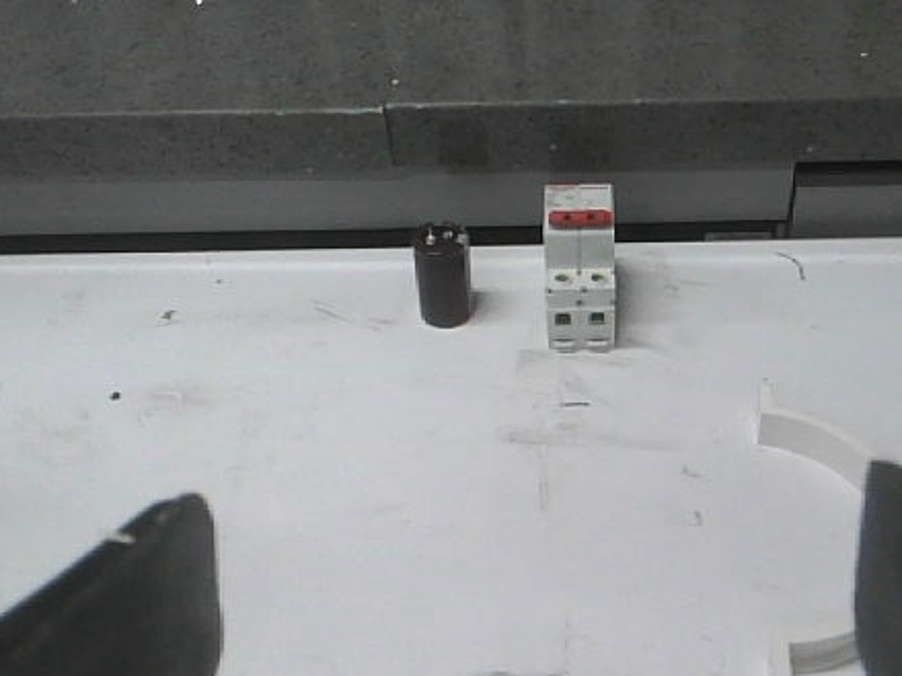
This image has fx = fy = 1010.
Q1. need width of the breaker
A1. 3.4 cm

